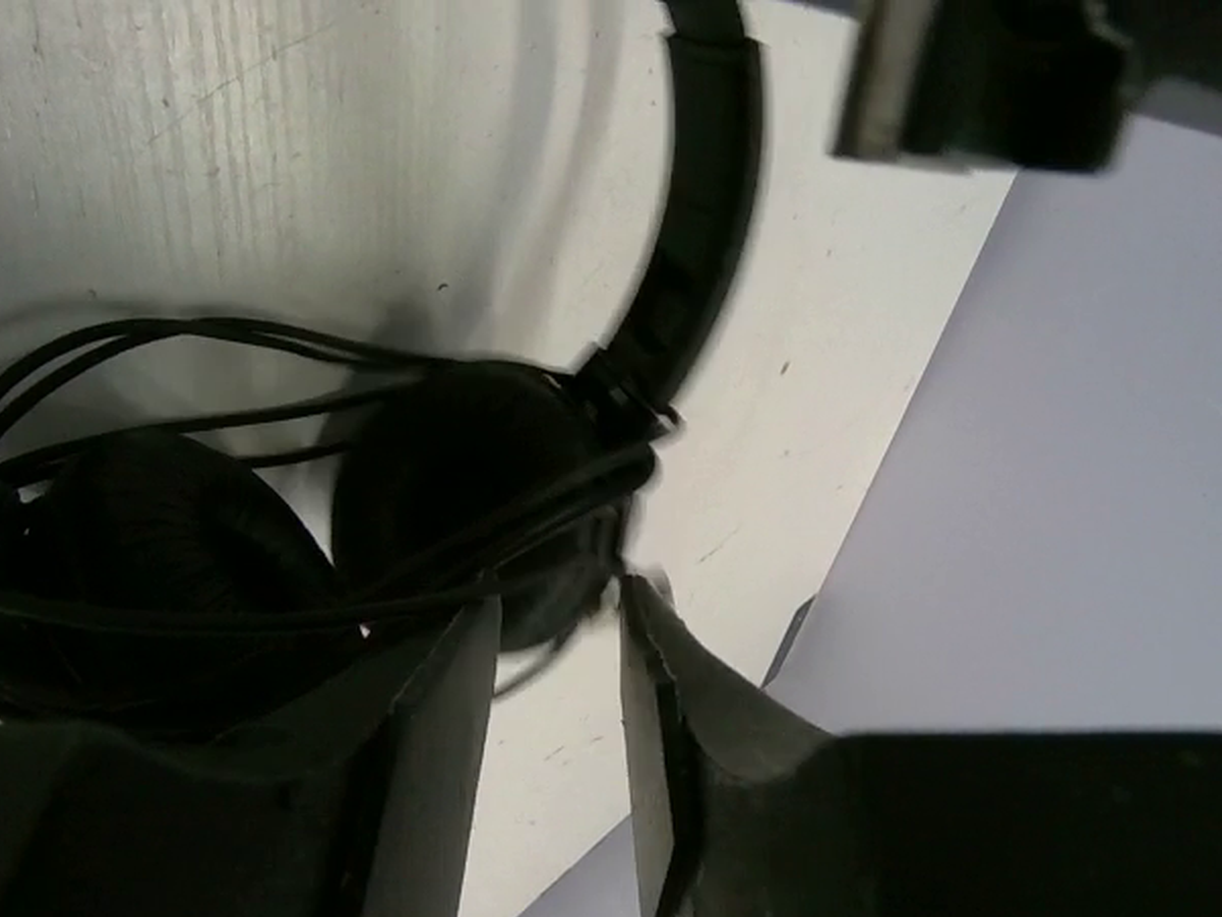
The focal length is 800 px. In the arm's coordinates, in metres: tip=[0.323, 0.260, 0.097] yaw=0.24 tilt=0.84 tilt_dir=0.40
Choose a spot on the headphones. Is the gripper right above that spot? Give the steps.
Headphones: at (448, 488)
Where the gripper would land: (397, 469)
Offset right in the picture ~ 0.005 m
Offset up in the picture ~ -0.003 m
Picture right, in the arm's axes = (cos(yaw), sin(yaw)) = (cos(0.24), sin(0.24)) = (0.971, 0.238)
Picture up, in the arm's axes = (-sin(yaw), cos(yaw)) = (-0.238, 0.971)
Move = offset right * picture right + offset up * picture up = 0.005 * (0.971, 0.238) + (-0.003) * (-0.238, 0.971) = (0.006, -0.002) m
Goal = tip + move = (0.323, 0.260) + (0.006, -0.002) = (0.329, 0.258) m
Length of the move = sqrt(0.006**2 + (-0.002)**2) = 0.006 m
Lined up (within 0.02 m)? 0.006 < 0.02, so yes
